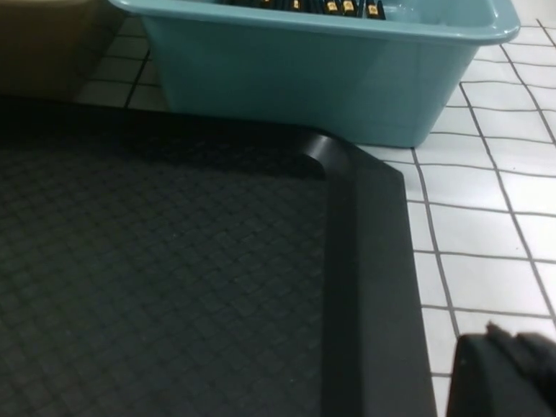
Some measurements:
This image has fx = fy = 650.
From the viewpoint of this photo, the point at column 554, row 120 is 48.7 centimeters away.
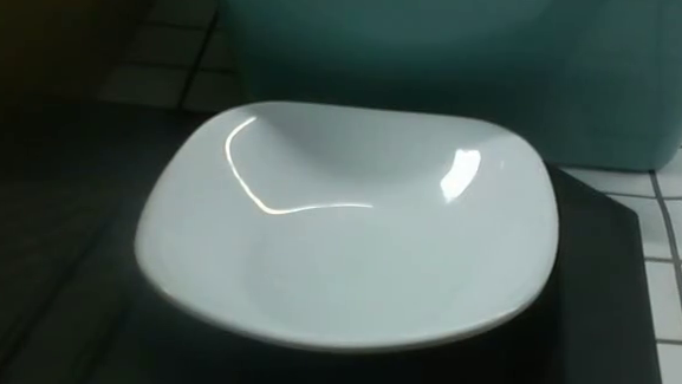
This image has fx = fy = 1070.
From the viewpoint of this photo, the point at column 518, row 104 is 41.1 centimeters away.
